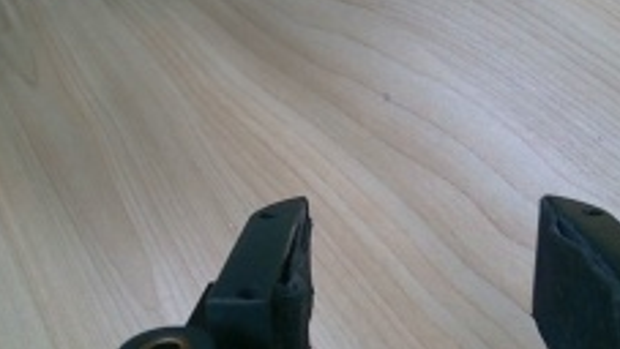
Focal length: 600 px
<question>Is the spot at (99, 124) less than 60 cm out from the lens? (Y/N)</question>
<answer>Y</answer>
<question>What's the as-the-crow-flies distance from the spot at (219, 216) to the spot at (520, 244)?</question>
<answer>The real-world distance between the spot at (219, 216) and the spot at (520, 244) is approximately 10.7 cm.</answer>
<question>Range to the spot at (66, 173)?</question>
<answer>The range from the camera to the spot at (66, 173) is 25.7 cm.</answer>
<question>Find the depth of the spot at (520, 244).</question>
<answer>The distance from the camera to the spot at (520, 244) comes out to 18.0 cm.</answer>
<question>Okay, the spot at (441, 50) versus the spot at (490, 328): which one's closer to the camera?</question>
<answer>Of the spot at (441, 50) and the spot at (490, 328), the camera is closer to the spot at (490, 328).</answer>
